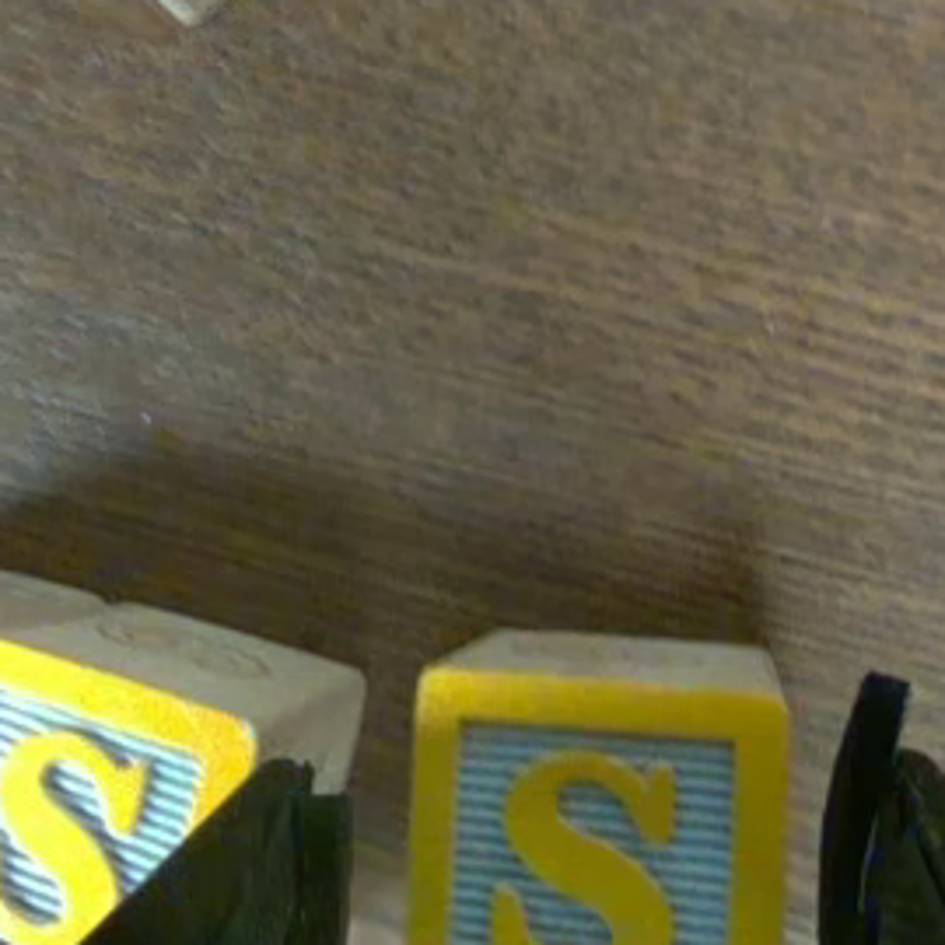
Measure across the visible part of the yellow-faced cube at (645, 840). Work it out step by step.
Real span ≈ 2.9 cm
Edges: (410, 835), (781, 844)
Apparent span = √((781 - 410)² + (844 - 835)²) = 371 px
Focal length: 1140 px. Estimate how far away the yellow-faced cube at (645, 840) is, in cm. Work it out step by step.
Distance from the camera = focal length · real span / apparent span = 1140 · 2.9 / 371 = 8.9 cm
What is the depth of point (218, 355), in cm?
13.2
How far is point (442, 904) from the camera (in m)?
0.091
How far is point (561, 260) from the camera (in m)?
0.127
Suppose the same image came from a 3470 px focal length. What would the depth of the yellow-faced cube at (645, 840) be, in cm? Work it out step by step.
Distance from the camera = focal length · real span / apparent span = 3470 · 2.9 / 371 = 27.1 cm
